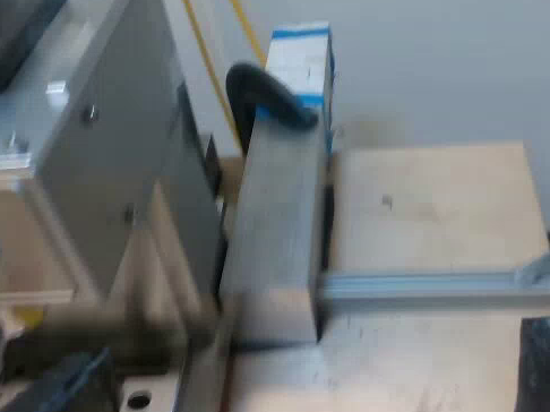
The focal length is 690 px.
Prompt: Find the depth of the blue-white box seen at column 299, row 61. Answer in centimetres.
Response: about 86.3 centimetres

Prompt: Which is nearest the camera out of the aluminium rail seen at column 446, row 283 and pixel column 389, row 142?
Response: the aluminium rail seen at column 446, row 283

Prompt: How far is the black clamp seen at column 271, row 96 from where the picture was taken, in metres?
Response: about 0.762 metres

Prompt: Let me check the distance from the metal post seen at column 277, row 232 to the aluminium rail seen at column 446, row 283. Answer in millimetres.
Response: about 160 millimetres

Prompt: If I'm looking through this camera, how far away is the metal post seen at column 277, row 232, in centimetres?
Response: about 63.0 centimetres

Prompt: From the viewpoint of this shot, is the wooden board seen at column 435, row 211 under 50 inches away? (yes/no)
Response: yes

